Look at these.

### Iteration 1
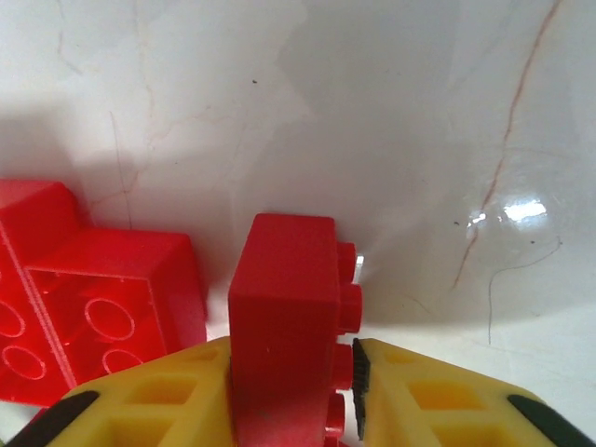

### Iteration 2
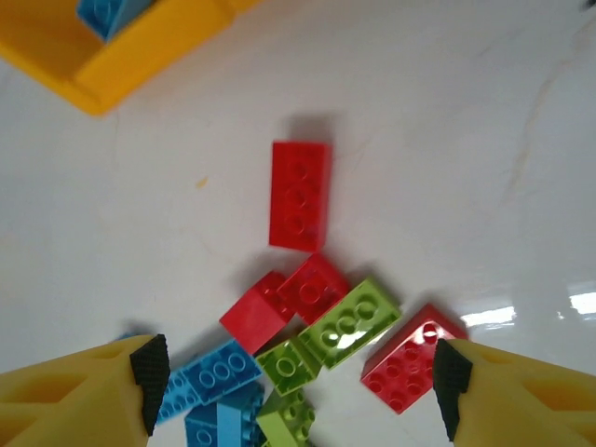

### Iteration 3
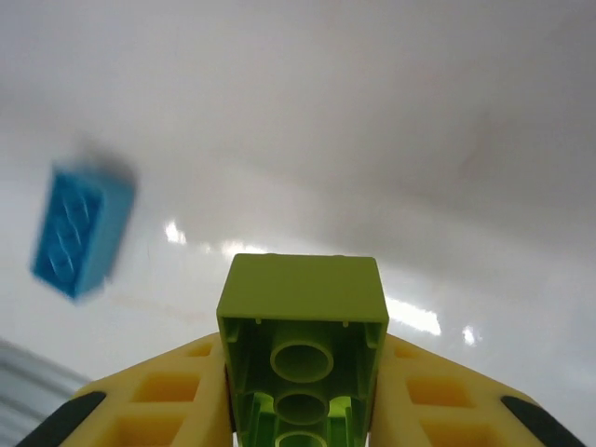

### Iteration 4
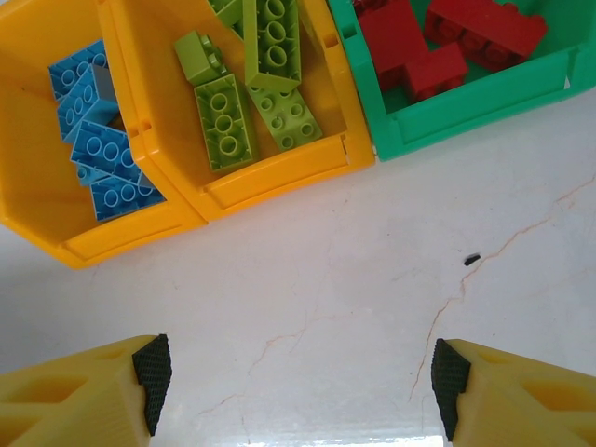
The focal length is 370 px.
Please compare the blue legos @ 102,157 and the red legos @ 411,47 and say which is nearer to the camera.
the red legos
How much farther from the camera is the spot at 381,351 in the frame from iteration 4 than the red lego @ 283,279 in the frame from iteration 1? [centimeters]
17.8cm
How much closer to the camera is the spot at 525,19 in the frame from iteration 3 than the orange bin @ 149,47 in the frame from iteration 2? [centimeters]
7.4cm
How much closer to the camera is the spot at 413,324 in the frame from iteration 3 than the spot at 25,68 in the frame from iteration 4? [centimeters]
10.8cm
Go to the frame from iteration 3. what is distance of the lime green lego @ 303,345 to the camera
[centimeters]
about 7.3cm
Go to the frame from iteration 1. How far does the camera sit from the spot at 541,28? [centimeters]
about 6.4cm
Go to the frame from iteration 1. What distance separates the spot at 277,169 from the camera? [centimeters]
about 8.5cm
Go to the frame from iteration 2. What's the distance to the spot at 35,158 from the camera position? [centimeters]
about 30.8cm
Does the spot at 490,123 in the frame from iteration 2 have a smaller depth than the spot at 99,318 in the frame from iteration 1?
no
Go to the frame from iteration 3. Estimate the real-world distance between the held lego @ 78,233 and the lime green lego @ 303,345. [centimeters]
about 15.2cm
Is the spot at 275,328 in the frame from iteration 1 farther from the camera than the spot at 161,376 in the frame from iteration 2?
no
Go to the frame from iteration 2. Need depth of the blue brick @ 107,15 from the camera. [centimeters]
about 22.8cm
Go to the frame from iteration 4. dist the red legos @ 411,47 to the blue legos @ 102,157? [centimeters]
about 21.7cm
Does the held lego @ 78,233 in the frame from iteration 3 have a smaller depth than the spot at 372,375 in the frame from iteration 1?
no
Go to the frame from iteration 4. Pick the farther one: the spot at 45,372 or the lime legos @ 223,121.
the lime legos @ 223,121
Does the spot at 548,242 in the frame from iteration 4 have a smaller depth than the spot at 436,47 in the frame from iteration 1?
no
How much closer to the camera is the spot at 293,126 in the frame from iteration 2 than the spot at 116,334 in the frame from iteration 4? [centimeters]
7.5cm
